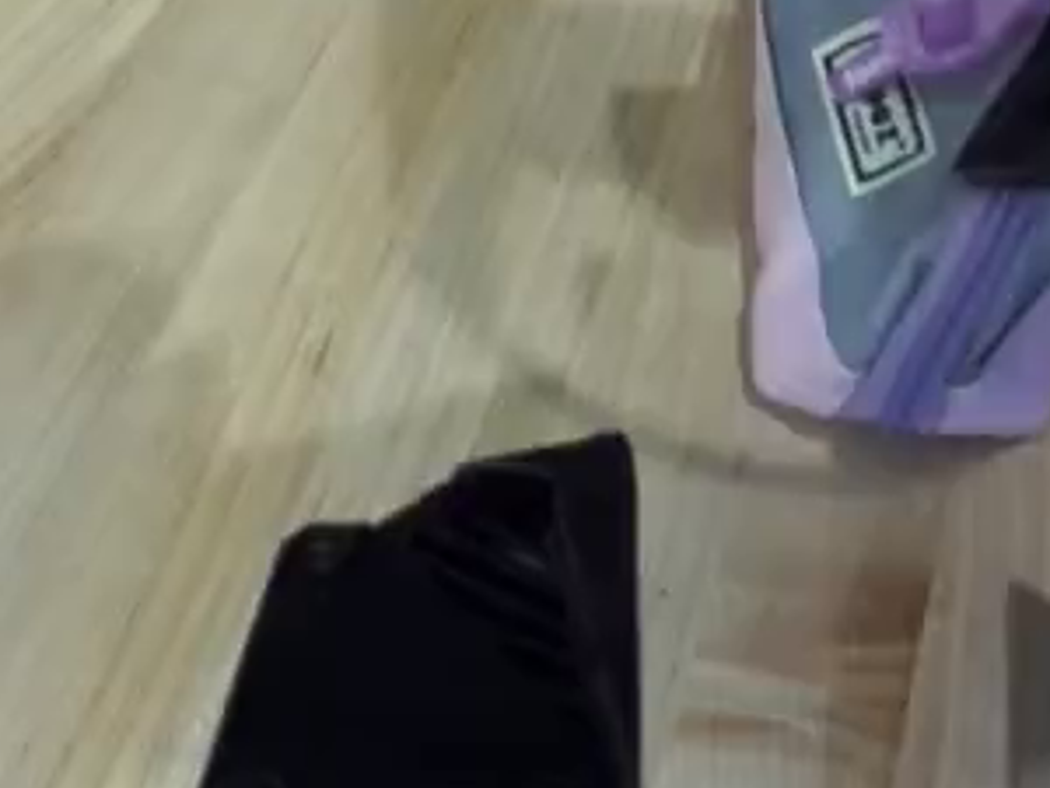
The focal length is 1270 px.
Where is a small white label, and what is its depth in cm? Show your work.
Position in the image: (880, 131)
Endpoints: (830, 121), (911, 89)
Apparent size = √((911 - 830)² + (121 - 89)²) = 87 px
Physical size ≈ 1.9 cm
Distance = focal length × physical size / apparent size = 1270 × 1.9 / 87 = 27.7 cm
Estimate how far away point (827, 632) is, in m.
0.271
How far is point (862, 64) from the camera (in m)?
0.282
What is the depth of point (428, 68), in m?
0.335
